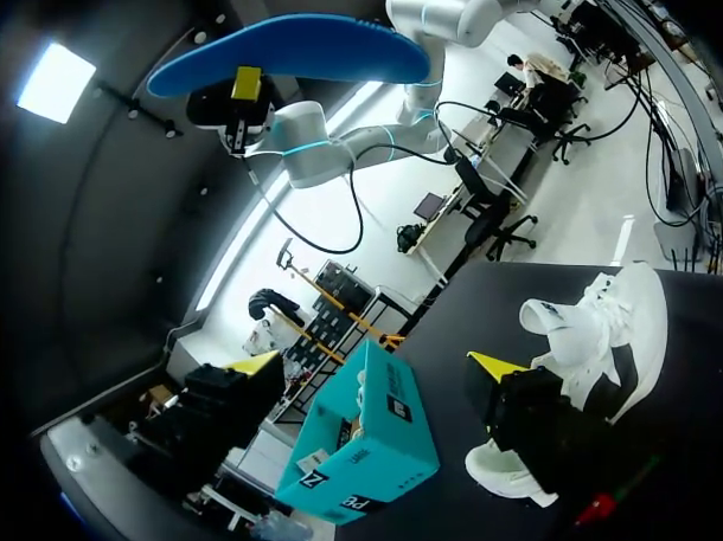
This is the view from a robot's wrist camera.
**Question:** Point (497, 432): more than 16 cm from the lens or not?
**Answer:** no

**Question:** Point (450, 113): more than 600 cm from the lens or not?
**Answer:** no

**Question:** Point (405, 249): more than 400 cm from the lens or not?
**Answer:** no

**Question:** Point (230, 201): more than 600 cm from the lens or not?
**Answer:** no

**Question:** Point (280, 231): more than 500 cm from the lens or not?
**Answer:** no

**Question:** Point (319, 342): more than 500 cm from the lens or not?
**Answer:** no

